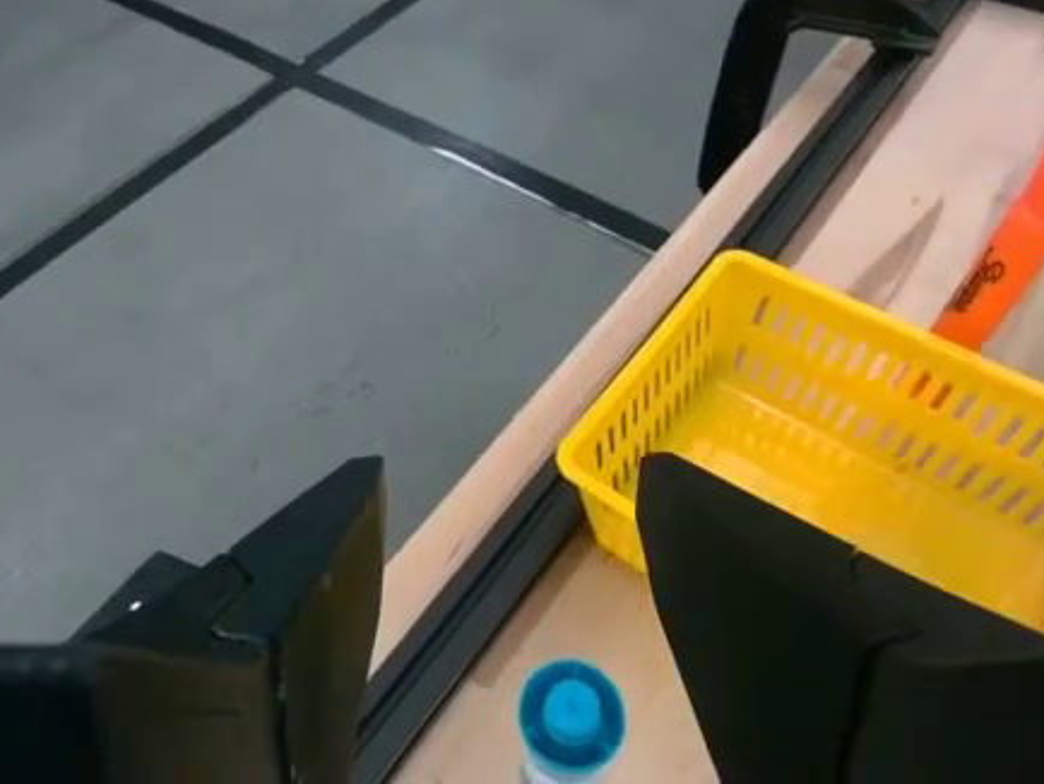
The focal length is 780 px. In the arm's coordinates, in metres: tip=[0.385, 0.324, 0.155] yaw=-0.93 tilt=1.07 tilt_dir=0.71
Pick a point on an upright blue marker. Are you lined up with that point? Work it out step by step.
Upright blue marker: at (571, 713)
Spot straight below the gripper: (553, 773)
Offset right in the image ≈ 0.005 m
Offset up in the image ≈ -0.018 m, after correcting for the viewing angle (in raw pixels, the point is above the landing spot)
Image right, in the arm's axes = (cos(yaw), sin(yaw)) = (cos(-0.93), sin(-0.93)) = (0.598, -0.802)
Image up, in the arm's axes = (-sin(yaw), cos(yaw)) = (0.802, 0.598)
Move = offset right × image right + offset up × image up = 0.005 × (0.598, -0.802) + (-0.018) × (0.802, 0.598) = (-0.011, -0.015) m
Target = tip + move = (0.385, 0.324) + (-0.011, -0.015) = (0.374, 0.309) m
Distance to move = √((-0.011)² + (-0.015)²) = 0.019 m
Lined up (within 0.02 m)? 0.019 < 0.02, so yes
